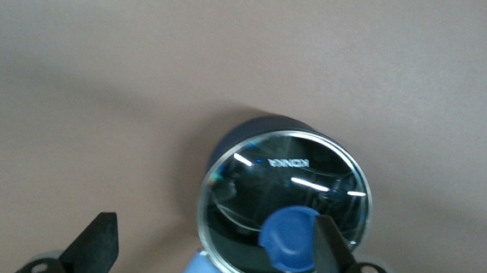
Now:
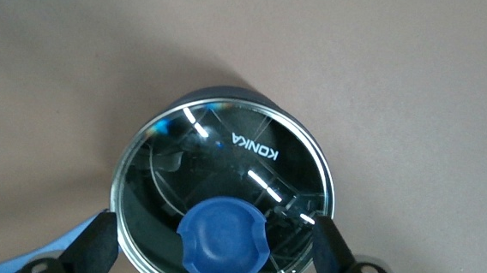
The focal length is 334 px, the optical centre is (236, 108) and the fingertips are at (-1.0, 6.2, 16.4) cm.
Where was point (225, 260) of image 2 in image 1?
[302, 251]
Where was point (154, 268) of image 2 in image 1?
out of view
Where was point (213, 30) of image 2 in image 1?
[220, 82]
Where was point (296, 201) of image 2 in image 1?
[340, 182]
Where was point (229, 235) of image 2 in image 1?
[297, 233]
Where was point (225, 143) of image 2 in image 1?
[266, 168]
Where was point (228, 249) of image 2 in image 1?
[301, 243]
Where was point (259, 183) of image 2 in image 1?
[303, 184]
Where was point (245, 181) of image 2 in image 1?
[292, 188]
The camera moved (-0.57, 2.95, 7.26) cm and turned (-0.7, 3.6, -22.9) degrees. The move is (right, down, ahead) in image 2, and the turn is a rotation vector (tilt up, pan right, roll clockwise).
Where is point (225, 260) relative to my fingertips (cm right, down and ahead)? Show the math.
In image 1: (302, 251)
Lens distortion: small
Without the rotation = (302, 251) rotated by (0.7, -3.6, 22.9) degrees = (222, 256)
Shift in y = 256 - 260 = -4 px, too small to triangulate
Estimated depth ≈ 19.8 cm
Right of the camera = (x - centre x) * depth / focal length = (225 - 236) * 19.8 / 334 = -0.7 cm
Down from the camera = (y - centre y) * depth / focal length = (260 - 108) * 19.8 / 334 = 9.0 cm
From the fingertips = (right, down, depth) - fingertips = (-0.7, 9.0, 19.8) - (-1.0, 6.2, 16.4) = (0.3, 2.8, 3.4) cm
Between the fingers? no
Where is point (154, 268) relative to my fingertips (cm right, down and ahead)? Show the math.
In image 1: out of view, so can't triangulate
Estimated depth ≈ 25.4 cm
Right of the camera = (x - centre x) * depth / focal length = (154 - 236) * 25.4 / 334 = -6.2 cm
Down from the camera = (y - centre y) * depth / focal length = (268 - 108) * 25.4 / 334 = 12.2 cm
From the fingertips = (right, down, depth) - fingertips = (-6.2, 12.2, 25.4) - (-1.0, 6.2, 16.4) = (-5.2, 6.0, 9.0) cm
Between the fingers? no
